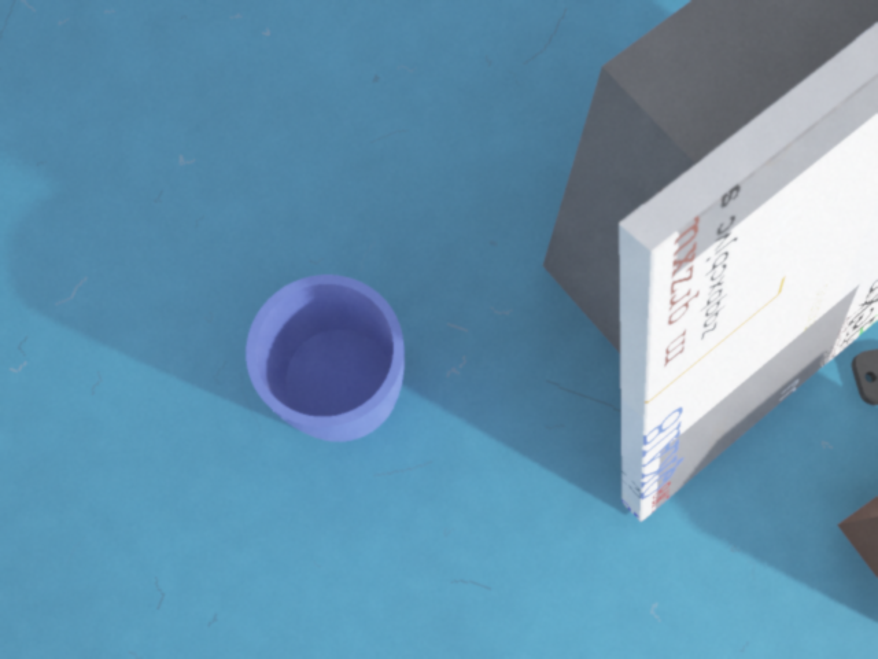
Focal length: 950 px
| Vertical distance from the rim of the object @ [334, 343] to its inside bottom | 4cm |
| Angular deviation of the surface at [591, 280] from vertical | 0 degrees |
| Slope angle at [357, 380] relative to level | 0 degrees |
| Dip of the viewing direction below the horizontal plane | 74 degrees |
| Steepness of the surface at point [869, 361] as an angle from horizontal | 0 degrees |
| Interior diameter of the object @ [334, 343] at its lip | 4cm |
